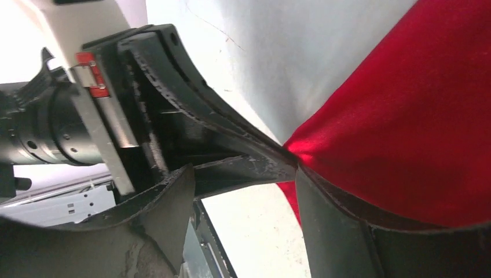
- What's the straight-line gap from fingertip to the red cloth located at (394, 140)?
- 7.9 cm, roughly.
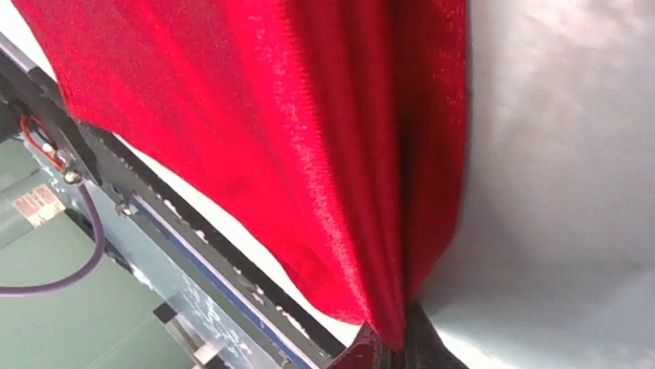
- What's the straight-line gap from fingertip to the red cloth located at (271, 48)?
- 8.7 cm, roughly.
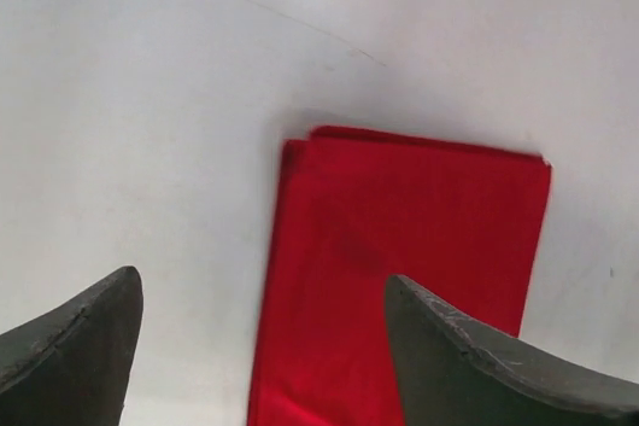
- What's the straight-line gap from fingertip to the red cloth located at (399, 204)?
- 23.1 cm, roughly.
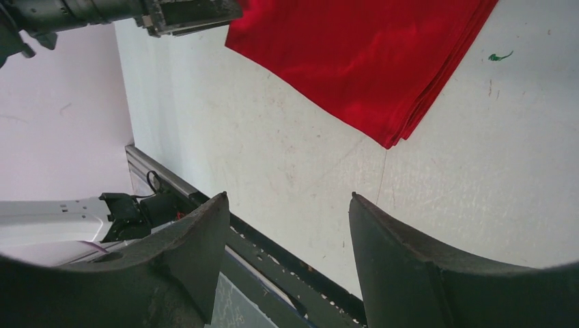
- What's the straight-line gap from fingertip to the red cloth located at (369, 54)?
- 15.0 cm, roughly.
